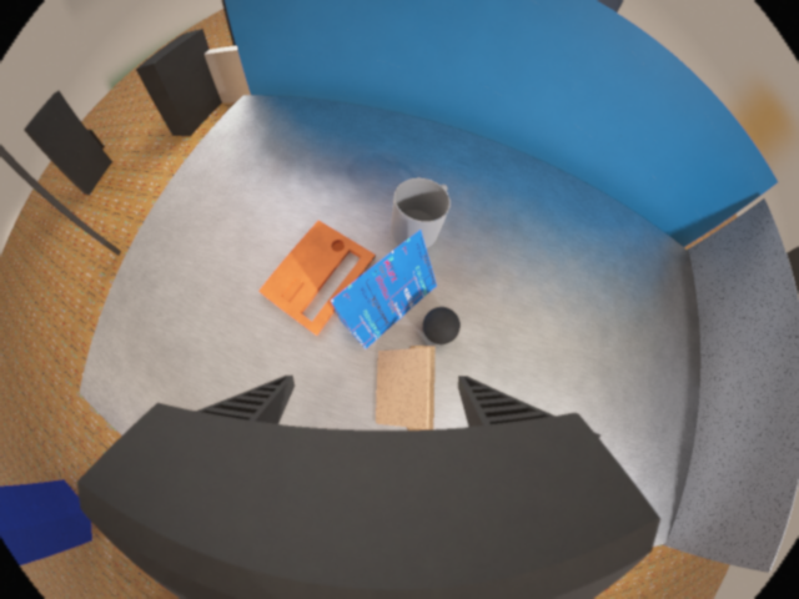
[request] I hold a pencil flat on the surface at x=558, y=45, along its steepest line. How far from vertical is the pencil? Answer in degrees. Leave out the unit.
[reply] 0
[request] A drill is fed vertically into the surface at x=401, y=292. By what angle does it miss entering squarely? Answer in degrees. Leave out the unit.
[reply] 58
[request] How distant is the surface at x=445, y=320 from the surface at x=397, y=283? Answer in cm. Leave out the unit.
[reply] 8.4
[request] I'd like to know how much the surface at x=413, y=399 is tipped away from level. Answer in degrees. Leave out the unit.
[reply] 37
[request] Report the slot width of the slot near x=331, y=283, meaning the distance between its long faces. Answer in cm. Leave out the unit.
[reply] 2.5
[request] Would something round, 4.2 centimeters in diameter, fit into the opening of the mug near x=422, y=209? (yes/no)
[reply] yes
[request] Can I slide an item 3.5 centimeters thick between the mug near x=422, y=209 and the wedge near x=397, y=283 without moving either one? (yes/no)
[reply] no
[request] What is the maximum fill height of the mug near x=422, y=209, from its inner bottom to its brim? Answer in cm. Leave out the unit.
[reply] 8.5
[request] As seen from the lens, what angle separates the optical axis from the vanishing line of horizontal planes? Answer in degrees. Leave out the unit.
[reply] 71
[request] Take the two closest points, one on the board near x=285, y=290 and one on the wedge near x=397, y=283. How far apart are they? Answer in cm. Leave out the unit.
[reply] 1.4
